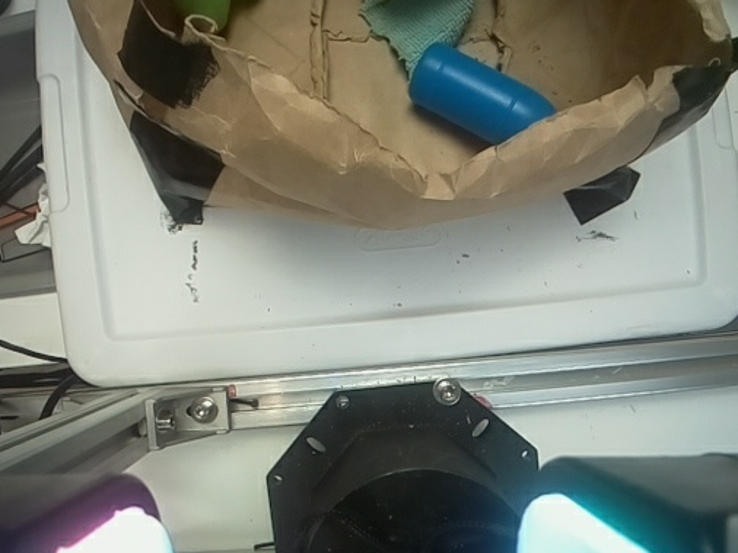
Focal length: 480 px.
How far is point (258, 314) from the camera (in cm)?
28.7
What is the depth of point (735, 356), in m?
0.28
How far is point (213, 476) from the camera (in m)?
0.29
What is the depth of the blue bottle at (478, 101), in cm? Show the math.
Real size ≈ 3.3 cm
Endpoints: (465, 128), (495, 70)
Apparent size = sqrt((495 - 465)^2 + (128 - 70)^2) = 65 px
Distance from the camera = focal length * real size / apparent size = 480 * 3.3 / 65 = 24.4 cm
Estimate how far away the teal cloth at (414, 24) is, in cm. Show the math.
Real size ≈ 5.7 cm
Endpoints: (369, 24), (465, 24)
Apparent size = 465 - 369 = 96 px
Distance from the camera = focal length * real size / apparent size = 480 * 5.7 / 96 = 28.5 cm
